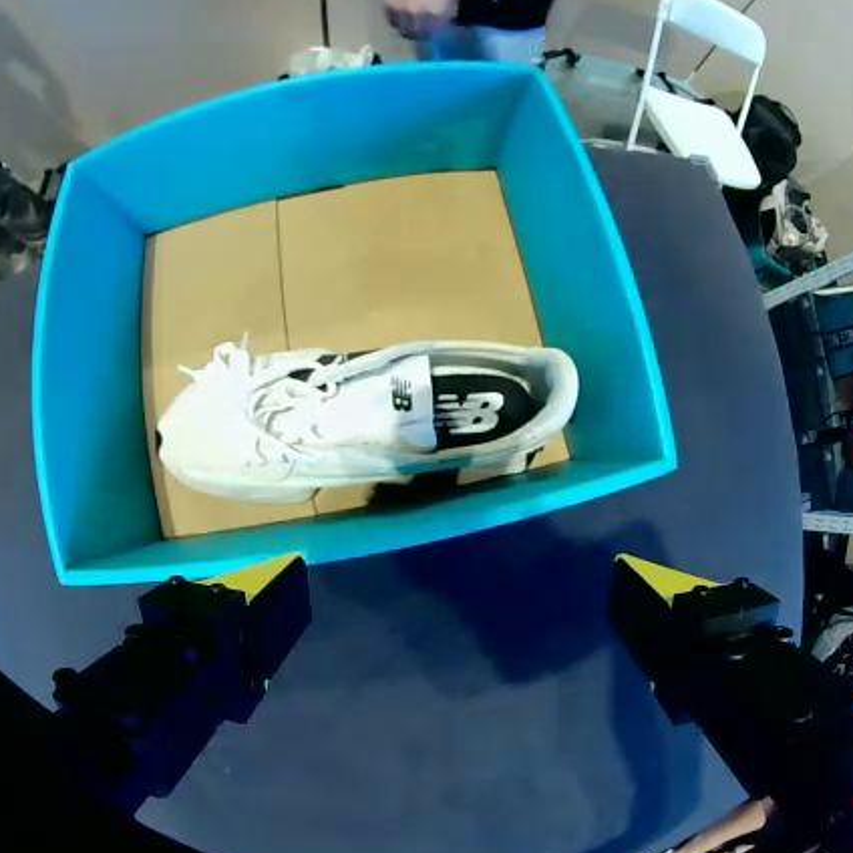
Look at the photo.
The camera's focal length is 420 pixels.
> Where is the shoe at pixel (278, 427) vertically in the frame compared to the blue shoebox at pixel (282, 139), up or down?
down
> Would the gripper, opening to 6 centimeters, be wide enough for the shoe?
no
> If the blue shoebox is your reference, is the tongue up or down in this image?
down
